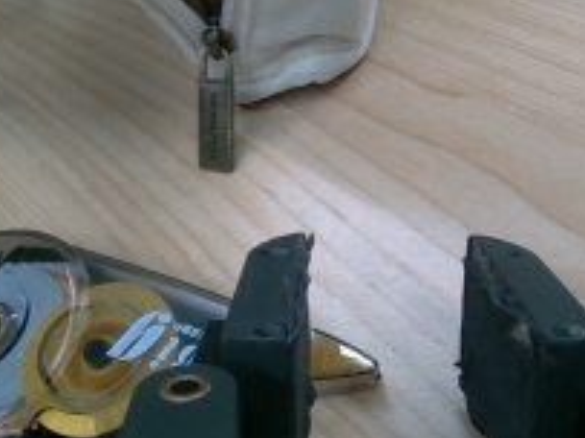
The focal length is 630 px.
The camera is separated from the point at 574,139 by 13.3 cm.
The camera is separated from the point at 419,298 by 12.2 cm.
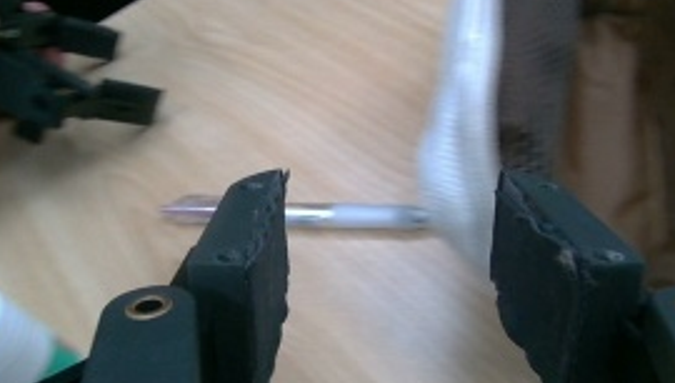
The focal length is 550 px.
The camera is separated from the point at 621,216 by 22.0 cm.
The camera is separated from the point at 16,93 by 28.1 cm.
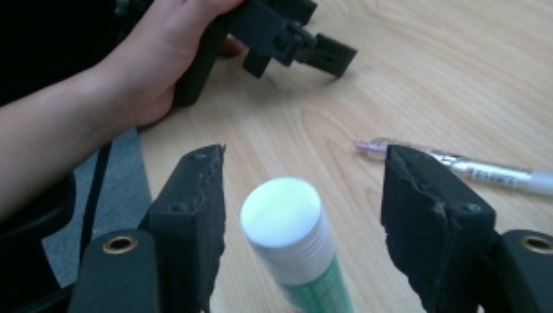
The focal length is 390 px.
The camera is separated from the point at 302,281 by 12.5 cm.
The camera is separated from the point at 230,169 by 27.5 cm.
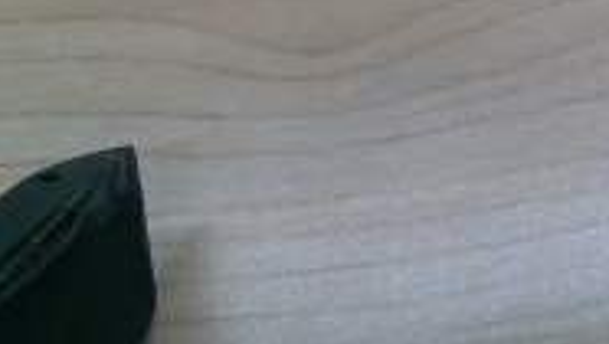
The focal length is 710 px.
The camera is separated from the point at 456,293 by 9.5 cm.
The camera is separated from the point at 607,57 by 10.5 cm.
